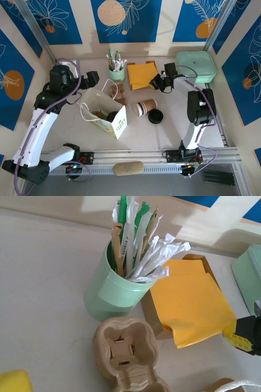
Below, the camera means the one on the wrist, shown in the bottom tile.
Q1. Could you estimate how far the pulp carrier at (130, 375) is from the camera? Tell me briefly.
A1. About 14 inches from the camera.

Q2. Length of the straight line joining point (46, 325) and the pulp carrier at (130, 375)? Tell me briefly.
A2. approx 7 inches

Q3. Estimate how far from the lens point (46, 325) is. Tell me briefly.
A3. Roughly 17 inches.

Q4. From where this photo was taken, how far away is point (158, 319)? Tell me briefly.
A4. It's 19 inches away.

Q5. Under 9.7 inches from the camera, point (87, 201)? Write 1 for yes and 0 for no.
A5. 0

